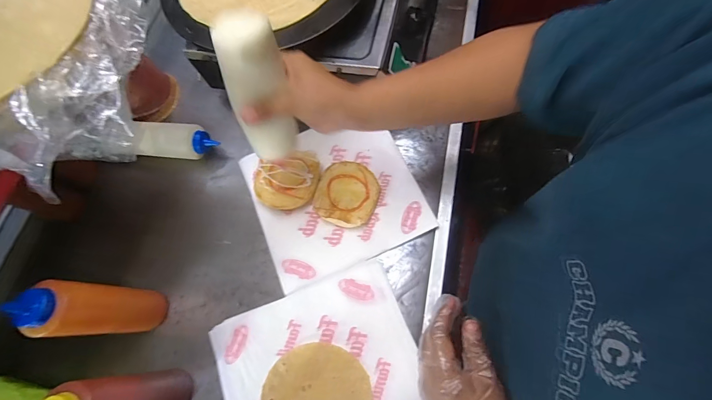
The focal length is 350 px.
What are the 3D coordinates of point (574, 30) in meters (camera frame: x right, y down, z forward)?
(0.211, -0.164, 0.336)

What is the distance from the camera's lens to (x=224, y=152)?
64.8 centimetres

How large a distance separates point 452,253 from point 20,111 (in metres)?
0.922

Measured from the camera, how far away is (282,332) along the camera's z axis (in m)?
0.502

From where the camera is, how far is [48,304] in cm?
37.6

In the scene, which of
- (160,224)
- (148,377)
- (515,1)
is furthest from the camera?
(515,1)

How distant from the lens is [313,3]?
1.702 feet

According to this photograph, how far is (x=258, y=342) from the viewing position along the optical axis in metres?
0.501

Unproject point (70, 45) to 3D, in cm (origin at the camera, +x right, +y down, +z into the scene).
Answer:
(-25.8, -14.0, 31.5)

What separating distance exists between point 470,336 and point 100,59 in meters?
0.453

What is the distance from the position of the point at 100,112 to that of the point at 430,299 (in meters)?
0.442

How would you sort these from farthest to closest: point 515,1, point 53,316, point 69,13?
point 515,1
point 53,316
point 69,13

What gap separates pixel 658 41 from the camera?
0.763 ft

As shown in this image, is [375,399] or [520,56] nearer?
[520,56]

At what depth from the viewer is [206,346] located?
52.1cm

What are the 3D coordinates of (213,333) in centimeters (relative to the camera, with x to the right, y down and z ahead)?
(-20.8, 19.5, 50.6)

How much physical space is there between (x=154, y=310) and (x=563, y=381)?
0.527 metres

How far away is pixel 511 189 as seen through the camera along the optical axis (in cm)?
158.5

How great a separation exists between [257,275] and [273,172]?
0.542 ft

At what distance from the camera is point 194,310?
54.3 cm

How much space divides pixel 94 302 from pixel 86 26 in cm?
31.4

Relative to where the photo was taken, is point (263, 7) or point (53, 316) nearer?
point (53, 316)

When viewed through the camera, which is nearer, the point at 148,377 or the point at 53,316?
the point at 53,316
